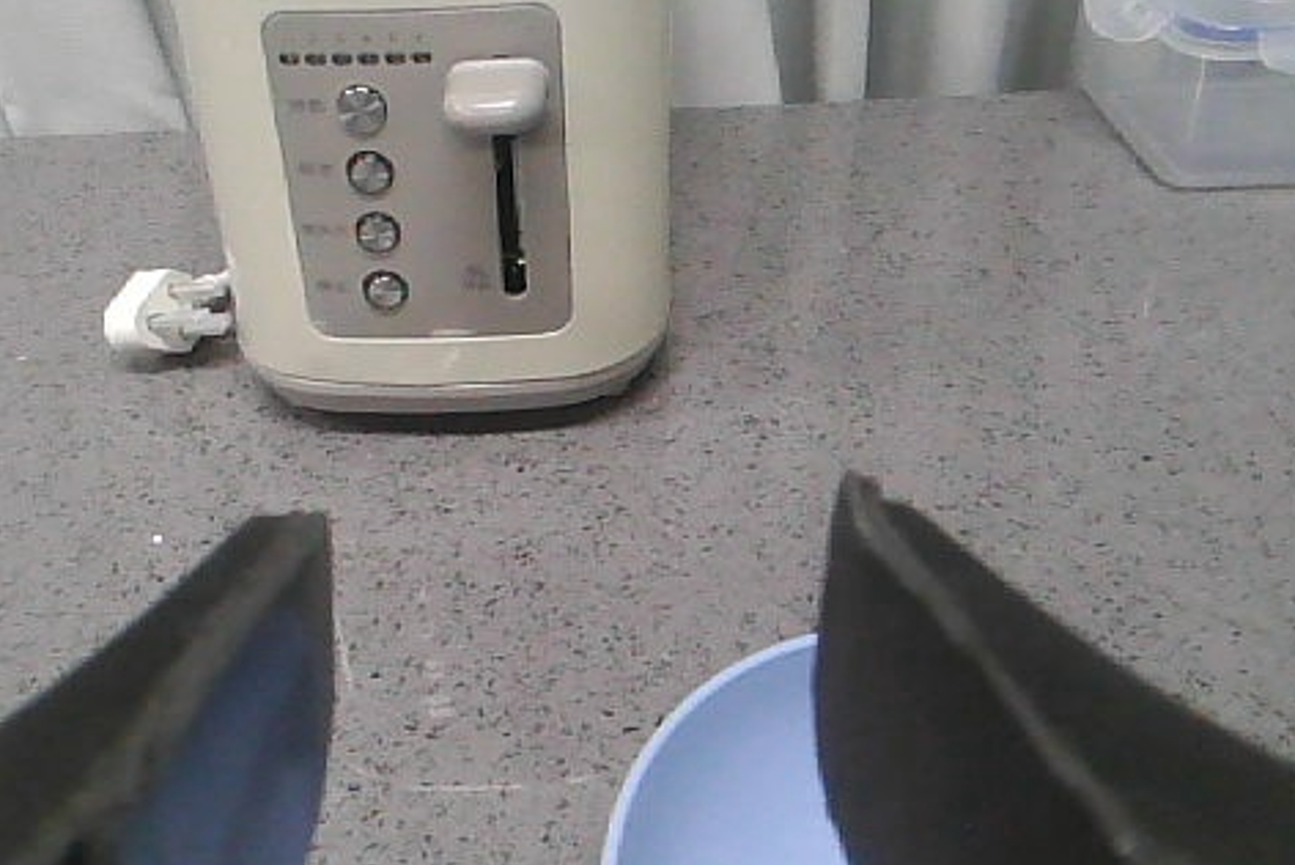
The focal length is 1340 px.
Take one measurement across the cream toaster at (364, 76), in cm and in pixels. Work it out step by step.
Physical size ≈ 14.1 cm
Edges: (188, 83), (667, 65)
Size in pixels = sqrt((667 - 188)^2 + (83 - 65)^2) = 479 px
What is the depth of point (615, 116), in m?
0.392
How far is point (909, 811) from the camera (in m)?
0.097
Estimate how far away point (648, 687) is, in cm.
36.3
